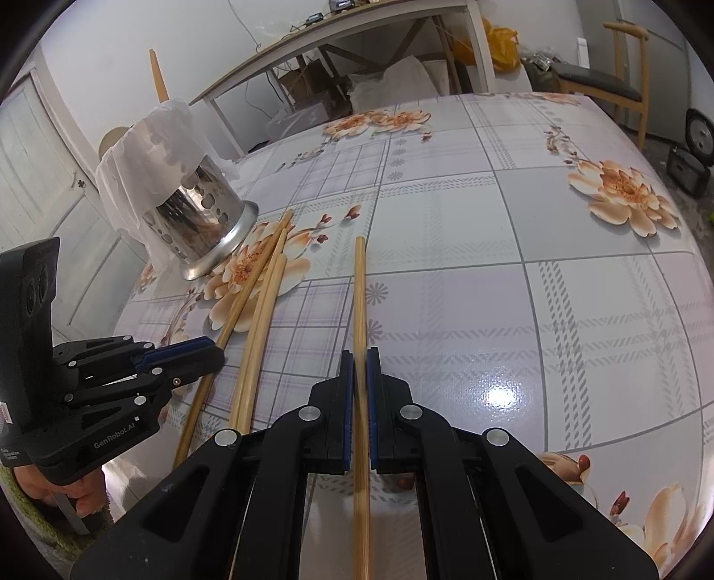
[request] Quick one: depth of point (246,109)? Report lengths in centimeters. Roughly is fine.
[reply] 155 centimeters.
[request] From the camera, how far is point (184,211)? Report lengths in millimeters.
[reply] 202 millimeters.
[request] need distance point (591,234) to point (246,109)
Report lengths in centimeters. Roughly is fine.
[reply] 219 centimeters.
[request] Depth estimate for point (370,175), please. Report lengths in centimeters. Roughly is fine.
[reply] 24 centimeters.
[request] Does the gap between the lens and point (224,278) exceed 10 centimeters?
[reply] Yes.
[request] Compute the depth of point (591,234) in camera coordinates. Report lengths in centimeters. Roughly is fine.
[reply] 12 centimeters.
